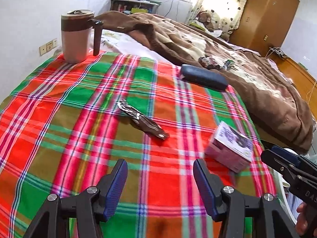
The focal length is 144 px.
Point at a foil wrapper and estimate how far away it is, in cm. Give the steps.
Pixel: (141, 121)
Endpoints: (116, 103), (165, 139)
Apparent size = √((165 - 116)² + (139 - 103)²) = 61 px
True size ≈ 9.4 cm
Depth = focal length × true size / apparent size = 144 × 9.4 / 61 = 22.2 cm
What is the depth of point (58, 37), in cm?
92.0
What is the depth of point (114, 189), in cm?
8.1
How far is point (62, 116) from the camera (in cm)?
18.5
